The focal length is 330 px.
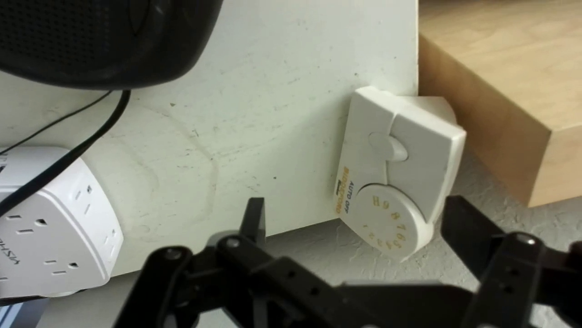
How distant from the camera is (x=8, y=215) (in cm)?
19.5

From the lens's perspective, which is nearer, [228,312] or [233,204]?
[228,312]

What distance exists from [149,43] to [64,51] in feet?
0.11

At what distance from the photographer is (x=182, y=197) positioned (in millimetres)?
259

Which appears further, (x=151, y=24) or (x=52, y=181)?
(x=52, y=181)

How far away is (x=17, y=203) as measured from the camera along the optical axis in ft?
0.61

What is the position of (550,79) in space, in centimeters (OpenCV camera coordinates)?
(13.2, -4.5, 17.2)

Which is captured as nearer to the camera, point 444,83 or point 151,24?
point 151,24

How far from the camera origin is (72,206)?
20.3cm

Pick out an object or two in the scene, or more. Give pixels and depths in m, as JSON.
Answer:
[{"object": "headboard", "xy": [536, 77], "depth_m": 0.176}, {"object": "nightstand", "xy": [273, 114], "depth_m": 0.221}, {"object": "white Biddeford dial controller", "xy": [402, 173], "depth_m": 0.202}]

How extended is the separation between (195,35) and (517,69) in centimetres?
17.1

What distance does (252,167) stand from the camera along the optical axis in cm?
24.8

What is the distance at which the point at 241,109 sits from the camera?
21.7 centimetres

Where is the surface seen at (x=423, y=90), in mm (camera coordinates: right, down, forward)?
(100, -59, 258)

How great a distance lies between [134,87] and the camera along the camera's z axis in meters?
0.15

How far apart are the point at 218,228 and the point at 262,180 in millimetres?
65

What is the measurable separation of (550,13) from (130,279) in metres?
0.42

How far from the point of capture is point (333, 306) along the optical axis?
77 millimetres
